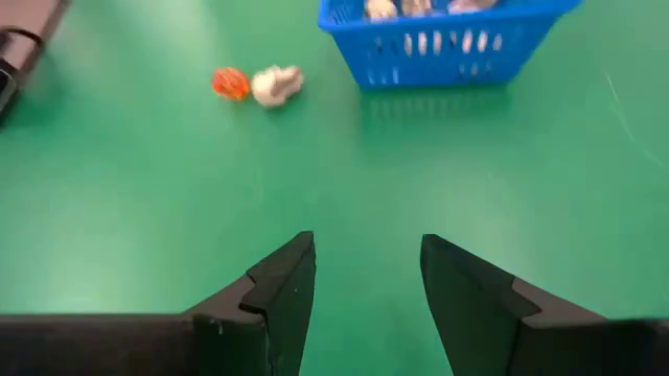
**What is the two-direction offset between the gripper axis and the whitish trinket at (274, 85)?
[A] 4.9 cm to the left / 4.3 cm up
[B] 4.9 cm to the right / 4.3 cm up
[C] 4.9 cm to the right / 4.3 cm down
[D] 4.9 cm to the left / 4.3 cm down**
[A] 4.9 cm to the left / 4.3 cm up

**What is the two-direction offset between the gripper axis and the orange trinket at (231, 83)?
[A] 8.0 cm to the left / 4.4 cm down
[B] 8.0 cm to the right / 4.4 cm down
[C] 8.0 cm to the left / 4.4 cm up
[D] 8.0 cm to the right / 4.4 cm up**
[C] 8.0 cm to the left / 4.4 cm up

**Along the approach axis, how far is the whitish trinket at (274, 85) ahead of the jaws?
[A] 23.1 cm
[B] 12.0 cm
[C] 6.2 cm**
[B] 12.0 cm

